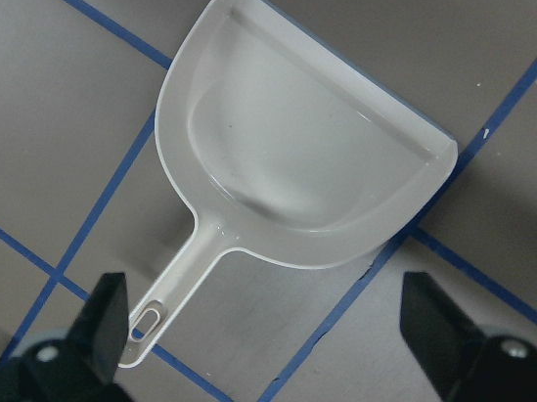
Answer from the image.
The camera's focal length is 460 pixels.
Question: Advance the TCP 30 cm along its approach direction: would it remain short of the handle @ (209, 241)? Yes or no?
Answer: no

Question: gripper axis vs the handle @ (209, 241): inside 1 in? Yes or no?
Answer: no

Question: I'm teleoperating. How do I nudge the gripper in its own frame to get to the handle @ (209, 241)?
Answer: 3.3 cm left, 5.9 cm down, 18.7 cm forward

